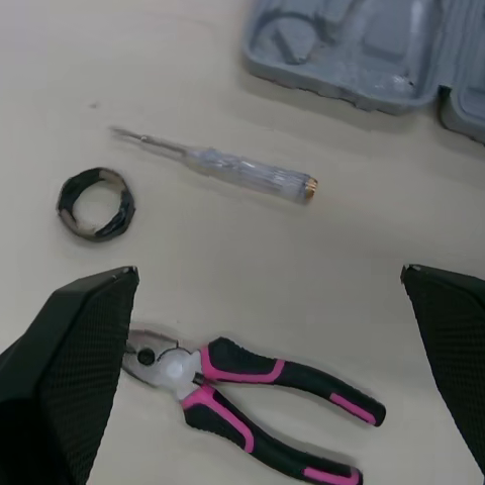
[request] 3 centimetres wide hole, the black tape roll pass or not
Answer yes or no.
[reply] no
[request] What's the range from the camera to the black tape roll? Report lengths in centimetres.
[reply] 24.2 centimetres
